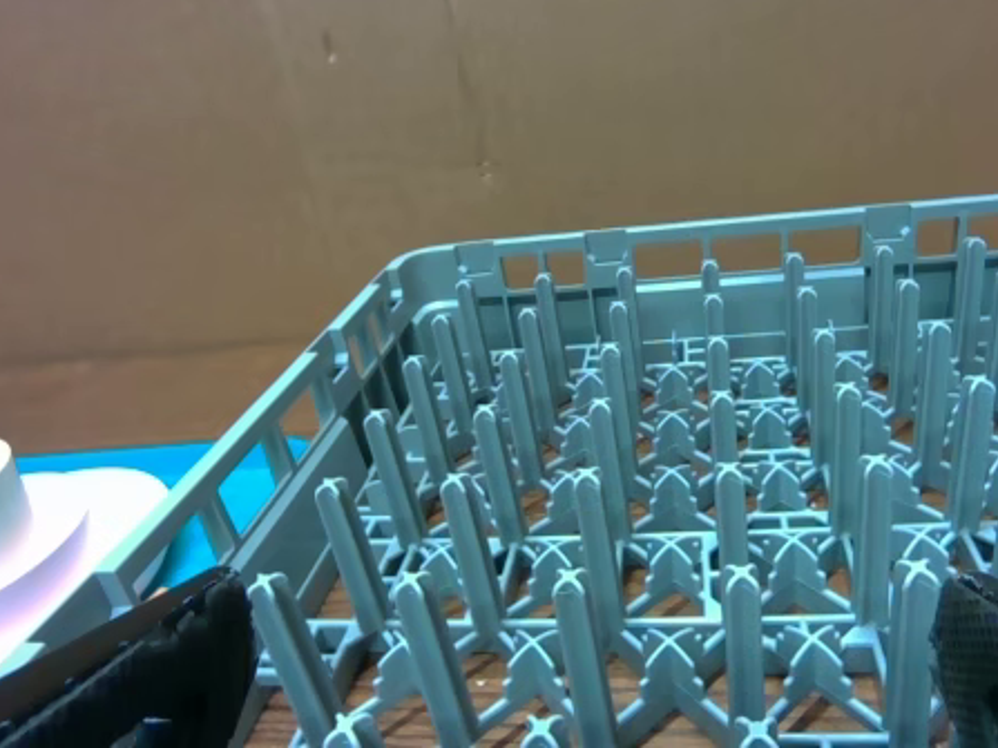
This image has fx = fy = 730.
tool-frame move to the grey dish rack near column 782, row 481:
right: 95 mm / down: 149 mm / forward: 239 mm
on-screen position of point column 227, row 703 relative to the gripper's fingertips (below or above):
below
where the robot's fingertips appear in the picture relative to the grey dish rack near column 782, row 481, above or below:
below
